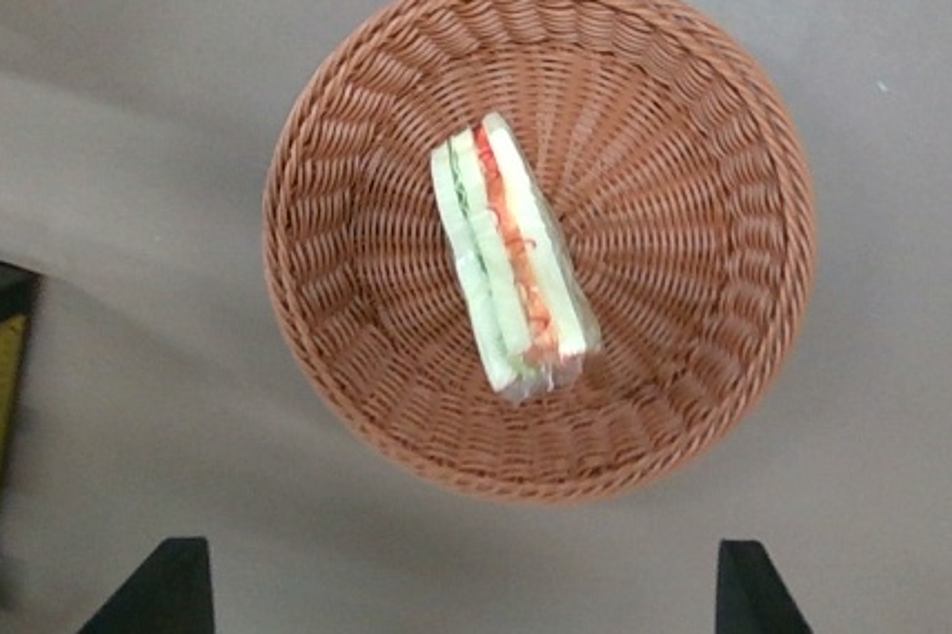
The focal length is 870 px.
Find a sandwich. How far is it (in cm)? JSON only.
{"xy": [512, 263], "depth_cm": 41.8}
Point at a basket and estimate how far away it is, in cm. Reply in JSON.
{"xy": [708, 132], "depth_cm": 48.0}
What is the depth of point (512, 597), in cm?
57.0
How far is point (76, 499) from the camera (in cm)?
56.5
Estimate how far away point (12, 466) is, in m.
0.56
